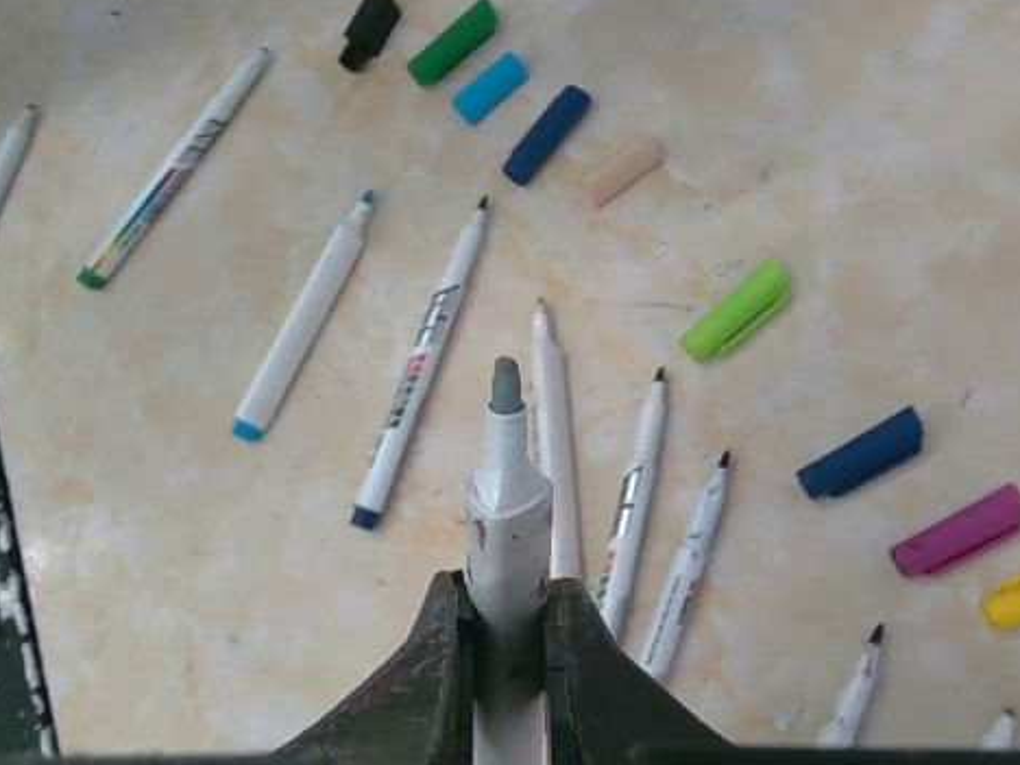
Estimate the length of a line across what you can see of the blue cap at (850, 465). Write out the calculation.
Actual size ≈ 4.0 cm
Endpoints: (807, 491), (920, 426)
Size in pixels = √((920 - 807)² + (491 - 426)²) = 130 px
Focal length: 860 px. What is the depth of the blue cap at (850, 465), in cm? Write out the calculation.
Depth = focal length · actual size / size in pixels = 860 · 4.0 / 130 = 26.5 cm
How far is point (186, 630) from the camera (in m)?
0.33
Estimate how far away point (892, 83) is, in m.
0.30
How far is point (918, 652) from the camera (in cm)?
26.4
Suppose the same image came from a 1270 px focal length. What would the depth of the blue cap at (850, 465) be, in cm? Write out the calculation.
Depth = focal length · actual size / size in pixels = 1270 · 4.0 / 130 = 39.1 cm
